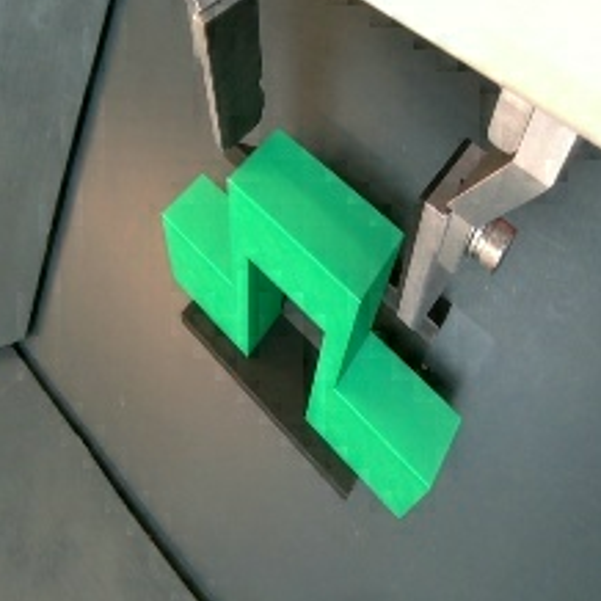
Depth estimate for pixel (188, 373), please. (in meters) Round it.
0.30 meters.
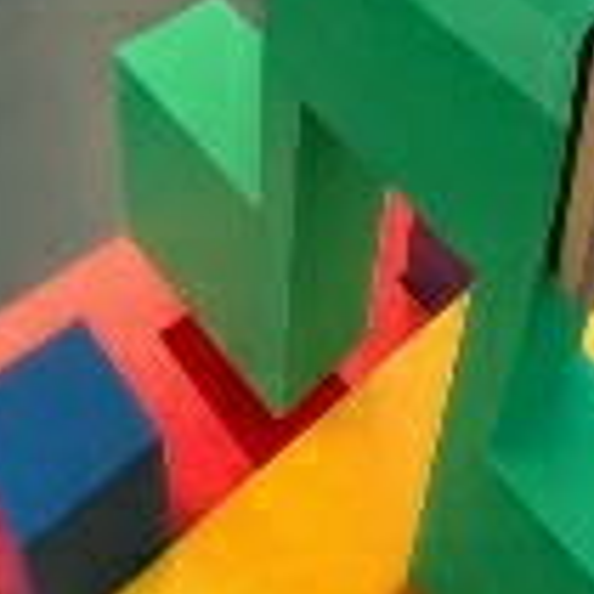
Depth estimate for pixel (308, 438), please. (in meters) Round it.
0.21 meters.
